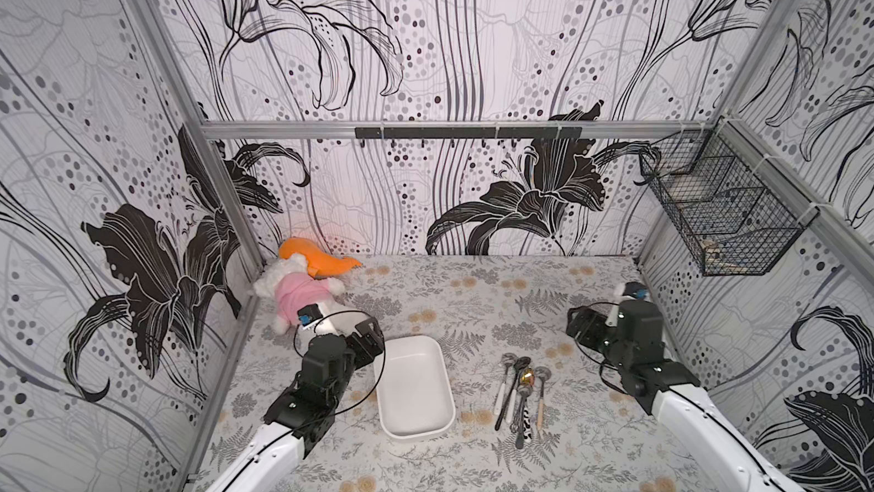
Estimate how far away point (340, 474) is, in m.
0.844
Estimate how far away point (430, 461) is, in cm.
86.1
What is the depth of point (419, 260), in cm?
124.5
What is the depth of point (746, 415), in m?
0.868
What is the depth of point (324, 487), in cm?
83.0
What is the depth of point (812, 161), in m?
0.722
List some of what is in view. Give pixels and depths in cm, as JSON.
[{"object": "black bar on rail", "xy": [378, 132], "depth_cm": 92.7}, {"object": "orange plush toy", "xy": [319, 262], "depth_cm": 117.4}, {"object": "black wire basket", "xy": [728, 204], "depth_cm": 90.0}]
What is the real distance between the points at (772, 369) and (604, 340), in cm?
38.9
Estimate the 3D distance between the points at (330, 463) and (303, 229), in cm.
66.6
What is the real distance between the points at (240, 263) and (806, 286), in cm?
132.7
